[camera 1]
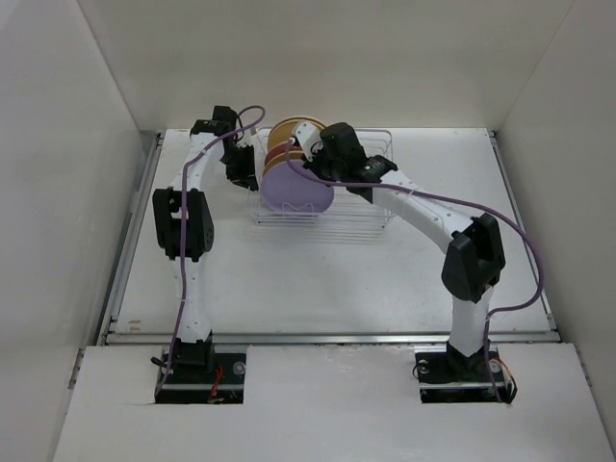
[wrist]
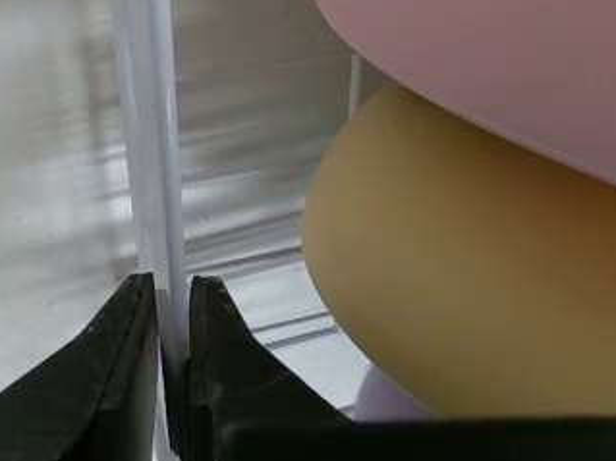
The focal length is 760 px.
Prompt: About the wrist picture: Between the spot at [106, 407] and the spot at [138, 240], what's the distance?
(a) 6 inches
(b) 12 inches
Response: (a)

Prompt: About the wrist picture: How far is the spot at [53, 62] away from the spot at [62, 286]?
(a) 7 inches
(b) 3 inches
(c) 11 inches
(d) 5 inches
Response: (b)

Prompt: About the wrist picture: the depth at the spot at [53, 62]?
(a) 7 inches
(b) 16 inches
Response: (a)

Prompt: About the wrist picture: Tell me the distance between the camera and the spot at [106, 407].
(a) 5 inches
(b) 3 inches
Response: (b)

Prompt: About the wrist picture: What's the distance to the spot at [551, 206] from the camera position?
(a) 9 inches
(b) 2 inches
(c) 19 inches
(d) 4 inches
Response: (d)

